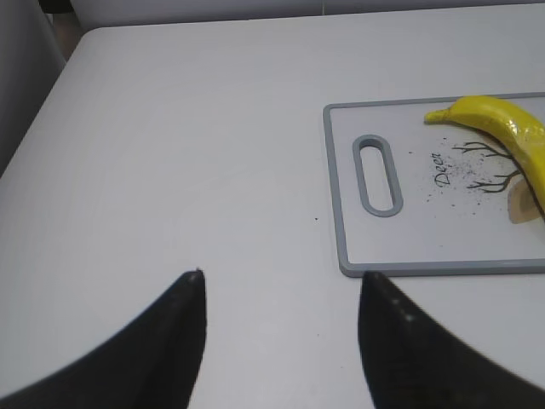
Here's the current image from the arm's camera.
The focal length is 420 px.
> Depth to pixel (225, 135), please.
0.499 meters
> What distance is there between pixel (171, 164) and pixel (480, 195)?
0.326 meters
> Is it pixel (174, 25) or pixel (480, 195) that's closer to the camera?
pixel (480, 195)
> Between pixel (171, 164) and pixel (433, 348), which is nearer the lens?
pixel (433, 348)
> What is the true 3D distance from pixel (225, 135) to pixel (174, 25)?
0.273 meters
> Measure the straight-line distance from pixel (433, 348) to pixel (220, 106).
0.484 meters
